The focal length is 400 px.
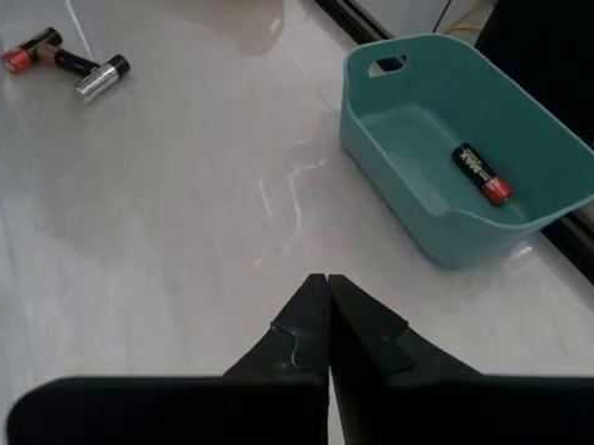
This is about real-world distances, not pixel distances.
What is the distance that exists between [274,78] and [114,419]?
323 mm

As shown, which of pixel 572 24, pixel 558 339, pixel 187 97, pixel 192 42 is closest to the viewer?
pixel 558 339

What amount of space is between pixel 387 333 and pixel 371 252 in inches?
6.82

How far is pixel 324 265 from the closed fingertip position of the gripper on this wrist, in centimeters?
12.5

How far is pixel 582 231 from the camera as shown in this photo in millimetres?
255

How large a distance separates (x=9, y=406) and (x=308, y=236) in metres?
0.17

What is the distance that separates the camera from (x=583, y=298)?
243 mm

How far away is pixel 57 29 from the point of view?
33.2 centimetres

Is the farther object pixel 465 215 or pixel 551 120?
pixel 551 120

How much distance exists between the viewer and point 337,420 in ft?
0.61

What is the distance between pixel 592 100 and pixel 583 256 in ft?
4.13

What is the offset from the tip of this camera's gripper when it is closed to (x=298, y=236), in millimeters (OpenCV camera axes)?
(-7, -11, 134)

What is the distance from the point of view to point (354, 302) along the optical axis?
0.09m

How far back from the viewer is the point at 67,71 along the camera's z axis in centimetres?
29.8

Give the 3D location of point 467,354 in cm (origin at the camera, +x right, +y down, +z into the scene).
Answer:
(9.0, 7.0, 21.4)

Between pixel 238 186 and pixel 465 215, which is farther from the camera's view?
pixel 238 186

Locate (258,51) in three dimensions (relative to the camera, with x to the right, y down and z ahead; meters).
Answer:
(-0.034, -0.148, 0.347)

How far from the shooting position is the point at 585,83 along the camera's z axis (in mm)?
1215

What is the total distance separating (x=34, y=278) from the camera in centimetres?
20.6

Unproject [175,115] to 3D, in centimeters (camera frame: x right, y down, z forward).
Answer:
(-8.9, -7.8, 28.9)

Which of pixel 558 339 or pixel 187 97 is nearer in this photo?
pixel 558 339

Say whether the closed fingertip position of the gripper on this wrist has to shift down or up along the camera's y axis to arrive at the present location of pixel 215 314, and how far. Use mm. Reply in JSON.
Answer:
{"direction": "down", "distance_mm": 29}

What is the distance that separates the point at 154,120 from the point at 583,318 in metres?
0.30

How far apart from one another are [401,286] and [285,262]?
68 millimetres

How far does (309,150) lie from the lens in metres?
0.29

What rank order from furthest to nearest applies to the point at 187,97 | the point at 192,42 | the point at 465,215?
the point at 192,42, the point at 187,97, the point at 465,215

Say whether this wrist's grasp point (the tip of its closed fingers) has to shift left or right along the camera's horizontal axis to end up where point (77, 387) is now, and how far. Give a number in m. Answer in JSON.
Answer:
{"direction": "left", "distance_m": 0.027}
